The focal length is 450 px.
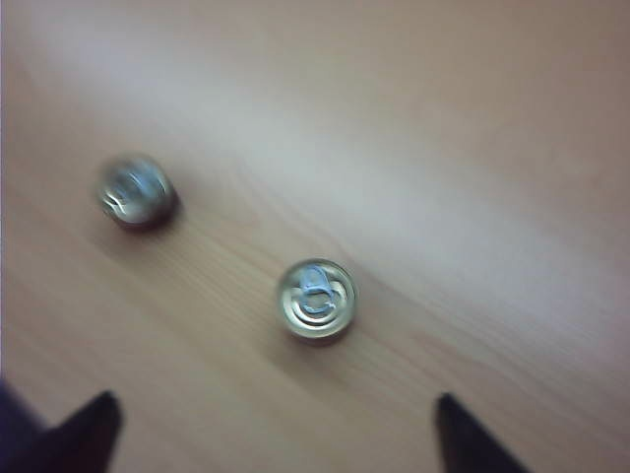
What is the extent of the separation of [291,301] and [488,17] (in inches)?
14.04

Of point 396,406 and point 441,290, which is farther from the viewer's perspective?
point 441,290

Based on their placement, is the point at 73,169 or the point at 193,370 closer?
the point at 193,370

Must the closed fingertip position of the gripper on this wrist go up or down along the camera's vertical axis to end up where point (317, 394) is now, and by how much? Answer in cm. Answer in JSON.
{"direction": "down", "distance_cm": 6.9}

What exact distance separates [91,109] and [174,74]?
0.081 m

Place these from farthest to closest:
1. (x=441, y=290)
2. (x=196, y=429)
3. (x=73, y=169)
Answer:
1. (x=73, y=169)
2. (x=441, y=290)
3. (x=196, y=429)

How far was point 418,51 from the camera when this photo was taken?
1.414ft

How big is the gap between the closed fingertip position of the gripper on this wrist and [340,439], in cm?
21.5

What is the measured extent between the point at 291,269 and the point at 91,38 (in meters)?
0.325

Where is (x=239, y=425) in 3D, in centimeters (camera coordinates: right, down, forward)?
(-5.3, 12.3, 29.2)

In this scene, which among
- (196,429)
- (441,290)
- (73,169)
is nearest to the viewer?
(196,429)

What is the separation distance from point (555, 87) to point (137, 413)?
0.435 m

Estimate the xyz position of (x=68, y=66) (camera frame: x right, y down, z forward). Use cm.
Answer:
(-23.8, -15.9, 42.5)

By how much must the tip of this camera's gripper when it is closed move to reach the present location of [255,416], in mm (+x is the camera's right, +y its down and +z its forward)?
(-34, 81, 198)

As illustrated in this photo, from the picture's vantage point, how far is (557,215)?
0.357 m

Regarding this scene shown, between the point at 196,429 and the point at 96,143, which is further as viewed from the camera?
the point at 96,143

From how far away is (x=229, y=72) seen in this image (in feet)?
1.382

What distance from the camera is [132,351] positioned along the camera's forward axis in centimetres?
31.1

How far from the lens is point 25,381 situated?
0.303 m

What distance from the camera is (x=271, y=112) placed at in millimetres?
401

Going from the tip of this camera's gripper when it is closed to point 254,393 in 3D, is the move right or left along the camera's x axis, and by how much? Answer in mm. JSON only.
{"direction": "left", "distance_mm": 35}

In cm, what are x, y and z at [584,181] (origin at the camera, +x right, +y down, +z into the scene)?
(21.6, -4.4, 36.9)

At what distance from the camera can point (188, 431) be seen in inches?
11.42

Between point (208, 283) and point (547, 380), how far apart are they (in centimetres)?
24.7

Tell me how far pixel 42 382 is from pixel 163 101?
248 millimetres

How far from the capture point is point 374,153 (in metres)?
0.382

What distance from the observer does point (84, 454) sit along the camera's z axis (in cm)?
8.2
